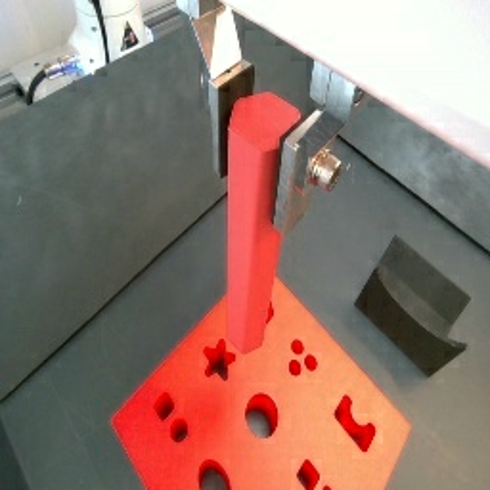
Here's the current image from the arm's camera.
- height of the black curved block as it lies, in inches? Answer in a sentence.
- In this pose, the height of the black curved block is 2.5 inches.
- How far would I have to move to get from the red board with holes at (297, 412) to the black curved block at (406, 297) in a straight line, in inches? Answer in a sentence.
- A straight line from the red board with holes at (297, 412) to the black curved block at (406, 297) would be 9.3 inches long.
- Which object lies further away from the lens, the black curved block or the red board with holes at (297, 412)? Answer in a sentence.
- Of the black curved block and the red board with holes at (297, 412), the one farther from the camera is the black curved block.
